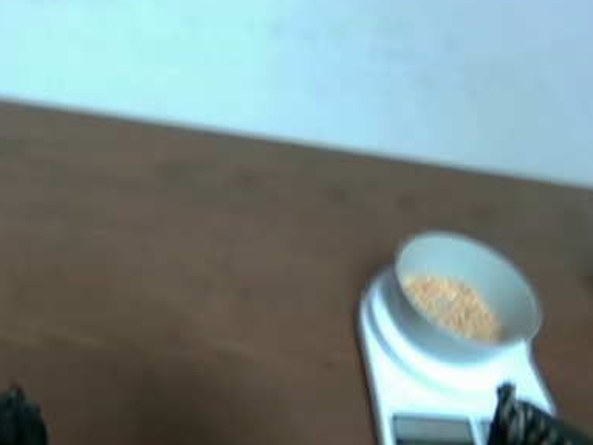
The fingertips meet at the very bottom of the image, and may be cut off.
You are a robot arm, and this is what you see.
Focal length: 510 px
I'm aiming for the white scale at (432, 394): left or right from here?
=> right
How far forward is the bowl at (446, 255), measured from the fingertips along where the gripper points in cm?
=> 33.1
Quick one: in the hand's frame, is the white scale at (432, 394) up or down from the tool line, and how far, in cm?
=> down by 20.7
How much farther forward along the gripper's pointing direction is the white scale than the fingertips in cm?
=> 23.2
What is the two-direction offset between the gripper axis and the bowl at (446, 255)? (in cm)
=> right by 15.9, down by 13.5
